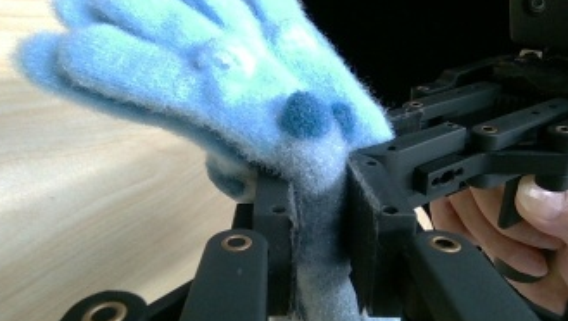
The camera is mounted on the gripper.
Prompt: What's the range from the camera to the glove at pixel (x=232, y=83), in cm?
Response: 8.7 cm

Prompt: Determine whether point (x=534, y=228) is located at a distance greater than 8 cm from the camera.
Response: yes

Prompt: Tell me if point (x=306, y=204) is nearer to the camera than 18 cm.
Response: yes

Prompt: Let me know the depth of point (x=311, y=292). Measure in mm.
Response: 86 mm

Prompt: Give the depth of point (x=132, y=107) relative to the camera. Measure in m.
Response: 0.082 m

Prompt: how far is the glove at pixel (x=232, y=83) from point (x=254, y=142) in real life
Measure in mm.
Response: 15 mm

